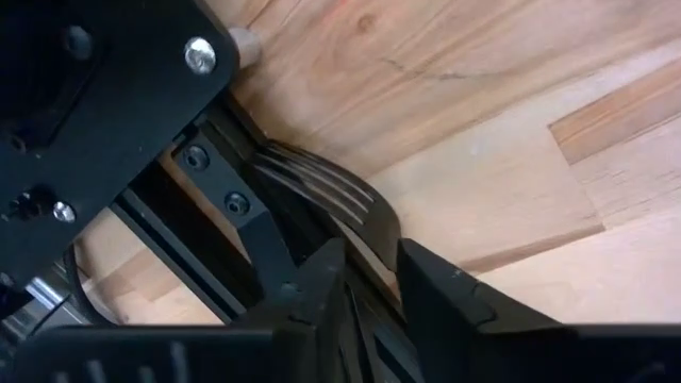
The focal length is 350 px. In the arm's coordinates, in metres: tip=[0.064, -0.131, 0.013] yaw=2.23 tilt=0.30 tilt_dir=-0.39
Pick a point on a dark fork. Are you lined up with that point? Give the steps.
Dark fork: pixel (324, 197)
Spot straight below the gripper: (383, 226)
Gap right in the image: about -0.020 m
Gap up in the image: about 0.012 m
Image right, in the arm's axes = (cos(yaw), sin(yaw)) = (cos(2.23), sin(2.23)) = (-0.612, 0.790)
Image up, in the arm's axes = (-sin(yaw), cos(yaw)) = (-0.790, -0.612)
Move = gap right * image right + gap up * image up = -0.020 * (-0.612, 0.790) + 0.012 * (-0.790, -0.612) = (0.003, -0.023) m
Target = tip + move = (0.064, -0.131) + (0.003, -0.023) = (0.067, -0.154) m
Length of the move = sqrt(0.003^2 + (-0.023)^2) = 0.023 m
Lined up (within 0.02 m)? 0.023 >= 0.02, so no
